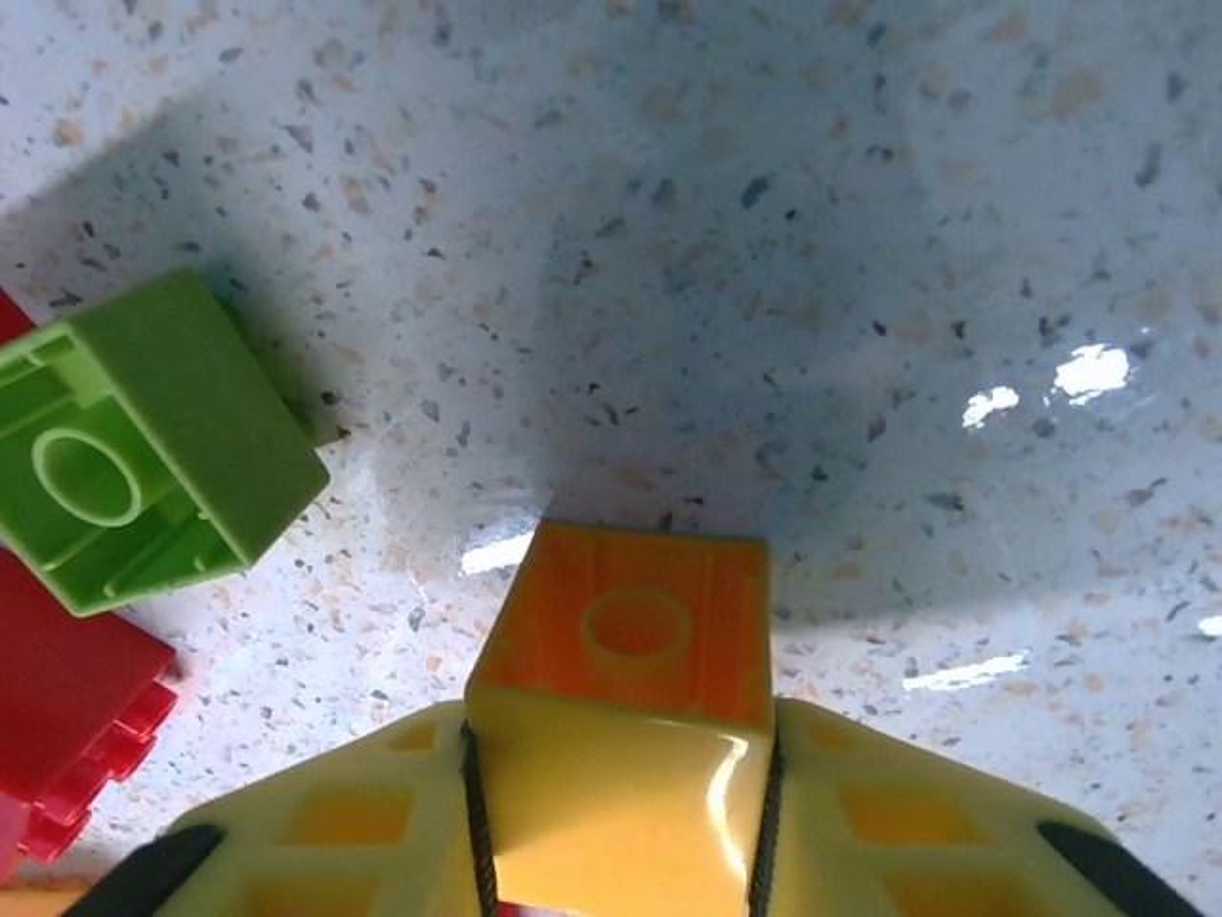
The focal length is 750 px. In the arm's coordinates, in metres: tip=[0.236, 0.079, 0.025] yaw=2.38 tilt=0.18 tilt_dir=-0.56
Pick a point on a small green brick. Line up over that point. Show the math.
Small green brick: pixel (134, 440)
Going straight down, the gripper lands at: (624, 743)
Error right in the picture ≈ -0.054 m
Error up in the picture ≈ 0.039 m
Picture right, in the arm's axes = (cos(yaw), sin(yaw)) = (cos(2.38), sin(2.38)) = (-0.724, 0.690)
Picture up, in the arm's axes = (-sin(yaw), cos(yaw)) = (-0.690, -0.724)
Move = error right × picture right + error up × picture up = -0.054 × (-0.724, 0.690) + 0.039 × (-0.690, -0.724) = (0.012, -0.065) m
New position = tip + move = (0.236, 0.079) + (0.012, -0.065) = (0.248, 0.014) m
Distance to move = √(0.012² + (-0.065)²) = 0.066 m
Already lined up (within 0.02 m)? 0.066 ≥ 0.02, so no
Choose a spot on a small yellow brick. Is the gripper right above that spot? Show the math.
Small yellow brick: pixel (621, 709)
Going straight down, the gripper lands at: (624, 743)
Error right in the picture ≈ 0.002 m
Error up in the picture ≈ 0.018 m
Picture right, in the arm's axes = (cos(yaw), sin(yaw)) = (cos(2.38), sin(2.38)) = (-0.724, 0.690)
Picture up, in the arm's axes = (-sin(yaw), cos(yaw)) = (-0.690, -0.724)
Move = error right × picture right + error up × picture up = 0.002 × (-0.724, 0.690) + 0.018 × (-0.690, -0.724) = (-0.014, -0.012) m
New position = tip + move = (0.236, 0.079) + (-0.014, -0.012) = (0.222, 0.067) m
Distance to move = √((-0.014)² + (-0.012)²) = 0.018 m
Lined up (within 0.02 m)? 0.018 < 0.02, so yes
